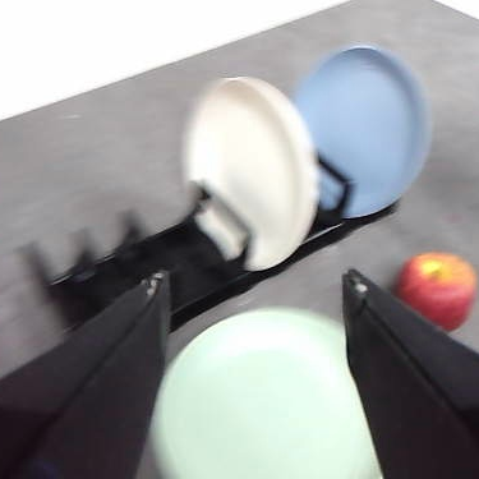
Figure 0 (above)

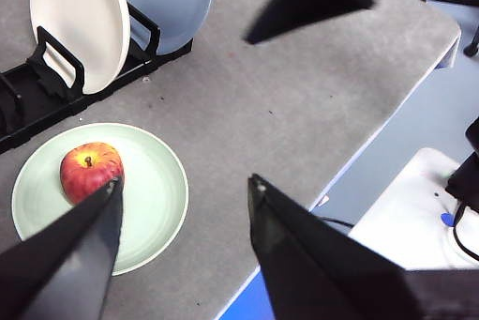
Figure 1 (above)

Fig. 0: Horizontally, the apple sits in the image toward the right.
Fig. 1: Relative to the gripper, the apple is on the left.
